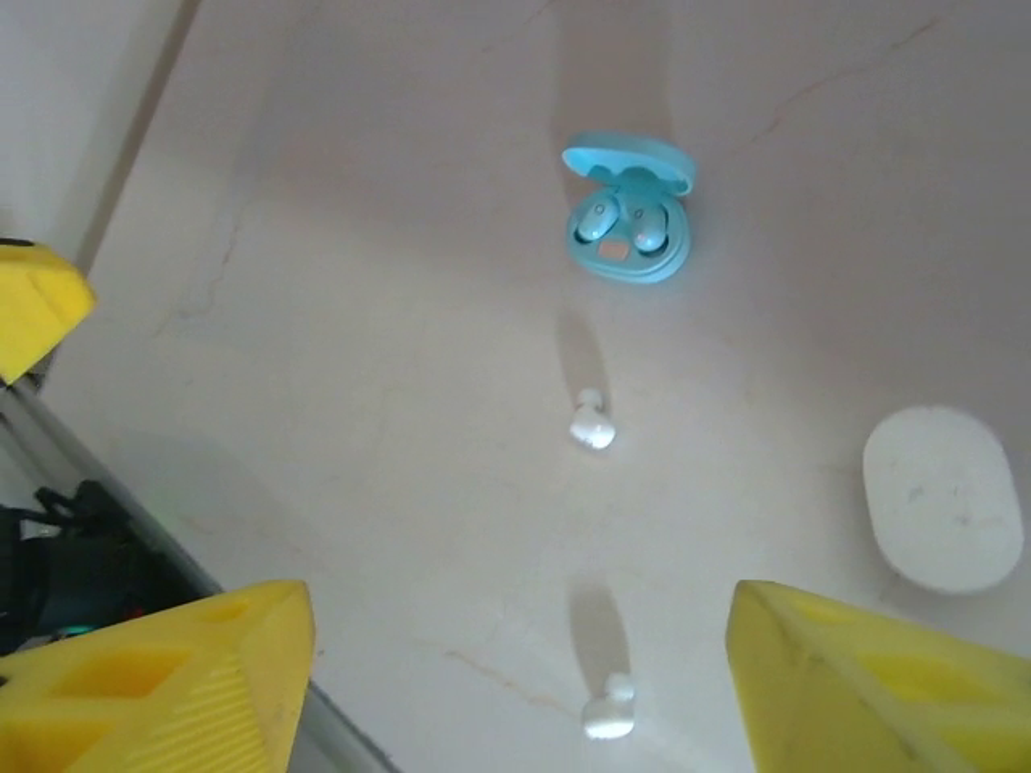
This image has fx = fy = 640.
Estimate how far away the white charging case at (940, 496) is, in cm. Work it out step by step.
Physical size ~ 5.9 cm
Edges: (918, 406), (965, 592)
Apparent size = sqrt((965 - 918)**2 + (592 - 406)**2) = 192 px
Distance = focal length * physical size / apparent size = 640 * 5.9 / 192 = 19.7 cm
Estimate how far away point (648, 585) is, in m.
0.264
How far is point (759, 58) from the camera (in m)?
0.285
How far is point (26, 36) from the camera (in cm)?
54.1
